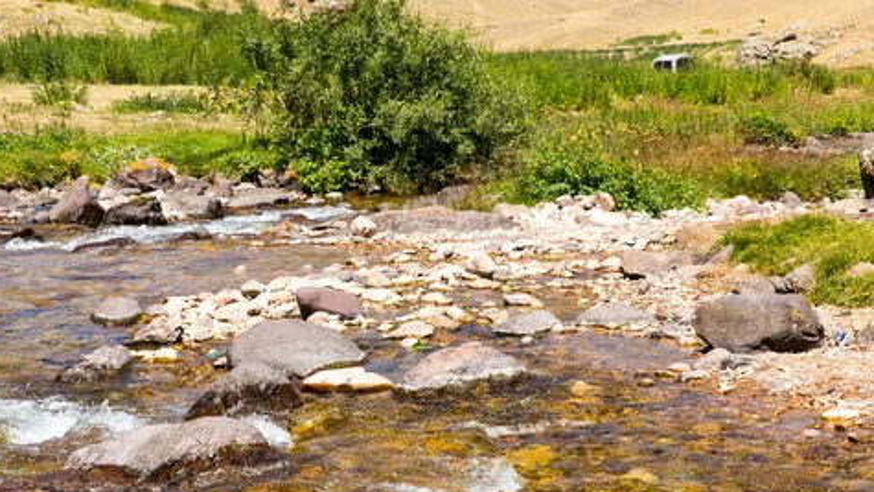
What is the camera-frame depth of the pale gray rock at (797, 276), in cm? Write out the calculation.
Edges: (782, 279), (816, 279)
True size parallel to the image plane ~ 31.5 cm
Size in pixels = 816 - 782 = 34 px
Focal length ~ 1090 px
Depth = focal length * true size / size in pixels = 1090 * 31.5 / 34 = 1009.9 cm
